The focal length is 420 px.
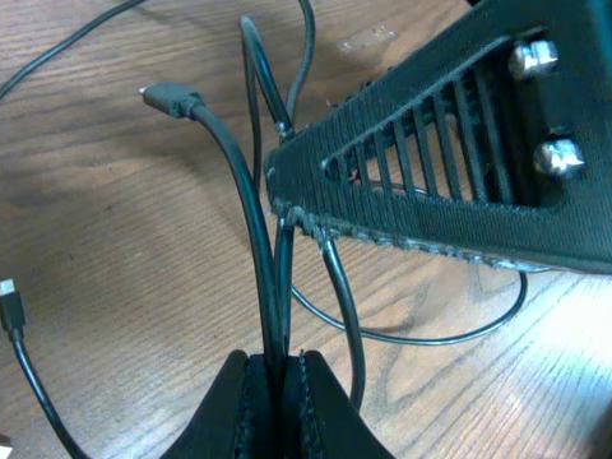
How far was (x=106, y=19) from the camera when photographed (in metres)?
0.304

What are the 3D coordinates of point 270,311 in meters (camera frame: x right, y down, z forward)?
(-0.008, 0.019, 0.093)

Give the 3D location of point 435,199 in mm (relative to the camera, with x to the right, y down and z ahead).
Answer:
(27, -6, 88)

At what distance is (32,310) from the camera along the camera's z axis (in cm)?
22.0

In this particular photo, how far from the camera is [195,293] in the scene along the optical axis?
0.263 m

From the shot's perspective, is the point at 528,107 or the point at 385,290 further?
the point at 385,290

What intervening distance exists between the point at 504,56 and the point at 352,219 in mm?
45

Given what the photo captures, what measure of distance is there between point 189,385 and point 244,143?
17.8cm

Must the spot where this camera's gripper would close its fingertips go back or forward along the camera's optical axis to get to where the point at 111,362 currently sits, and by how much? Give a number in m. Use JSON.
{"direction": "forward", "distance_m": 0.133}

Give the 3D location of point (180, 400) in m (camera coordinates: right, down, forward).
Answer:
(-0.074, 0.101, 0.237)

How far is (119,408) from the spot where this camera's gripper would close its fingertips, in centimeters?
17.3

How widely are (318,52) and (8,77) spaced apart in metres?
0.252

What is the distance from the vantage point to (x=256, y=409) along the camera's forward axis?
81 millimetres

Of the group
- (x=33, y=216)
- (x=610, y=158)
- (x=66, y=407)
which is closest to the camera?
(x=610, y=158)

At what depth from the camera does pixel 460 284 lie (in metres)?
0.361

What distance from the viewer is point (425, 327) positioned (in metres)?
0.331

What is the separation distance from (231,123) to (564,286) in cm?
35.3

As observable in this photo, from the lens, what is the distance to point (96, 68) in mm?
287

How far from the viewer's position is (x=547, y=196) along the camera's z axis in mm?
80

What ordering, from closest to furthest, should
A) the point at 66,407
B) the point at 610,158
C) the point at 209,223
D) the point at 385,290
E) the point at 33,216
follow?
the point at 610,158 → the point at 66,407 → the point at 33,216 → the point at 209,223 → the point at 385,290

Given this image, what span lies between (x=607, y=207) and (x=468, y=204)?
2.2 centimetres

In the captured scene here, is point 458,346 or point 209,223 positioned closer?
point 209,223

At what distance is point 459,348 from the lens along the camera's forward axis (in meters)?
0.338

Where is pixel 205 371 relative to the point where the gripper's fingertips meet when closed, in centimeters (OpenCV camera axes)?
(-5.4, 5.3, 15.4)

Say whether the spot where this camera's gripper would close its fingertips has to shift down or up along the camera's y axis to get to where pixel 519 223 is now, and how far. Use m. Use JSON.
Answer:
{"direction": "up", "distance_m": 0.035}

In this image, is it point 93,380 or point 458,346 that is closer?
point 93,380

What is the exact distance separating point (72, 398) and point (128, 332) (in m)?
0.044
